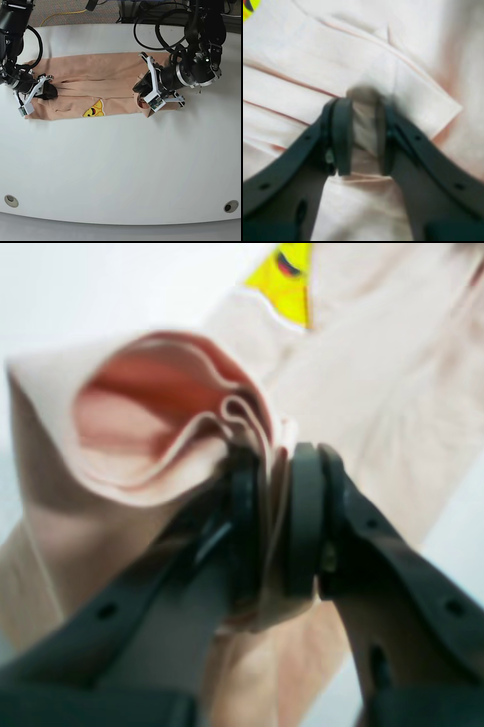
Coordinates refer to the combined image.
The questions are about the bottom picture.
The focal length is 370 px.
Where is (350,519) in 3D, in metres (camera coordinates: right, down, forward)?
(0.026, 0.008, 0.085)

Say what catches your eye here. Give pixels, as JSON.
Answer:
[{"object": "bunched layers", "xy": [151, 419]}]

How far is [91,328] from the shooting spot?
226mm

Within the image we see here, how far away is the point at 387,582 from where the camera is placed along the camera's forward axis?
6.9cm

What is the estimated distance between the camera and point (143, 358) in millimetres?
116

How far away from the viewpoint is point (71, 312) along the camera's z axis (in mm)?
228

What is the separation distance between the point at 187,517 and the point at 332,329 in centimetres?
18.6

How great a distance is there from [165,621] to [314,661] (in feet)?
0.52

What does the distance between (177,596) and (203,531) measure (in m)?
0.02

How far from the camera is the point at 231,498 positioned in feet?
0.31

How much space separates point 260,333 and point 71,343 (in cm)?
11.0

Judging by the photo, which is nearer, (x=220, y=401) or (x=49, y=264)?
(x=220, y=401)

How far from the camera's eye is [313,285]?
23.1 cm

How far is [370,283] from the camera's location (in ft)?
0.76

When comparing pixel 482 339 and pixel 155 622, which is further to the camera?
pixel 482 339

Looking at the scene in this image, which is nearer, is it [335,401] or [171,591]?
[171,591]

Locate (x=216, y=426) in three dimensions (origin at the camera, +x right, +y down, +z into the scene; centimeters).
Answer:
(-0.8, -1.9, 12.0)

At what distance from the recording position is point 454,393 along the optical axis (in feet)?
0.73
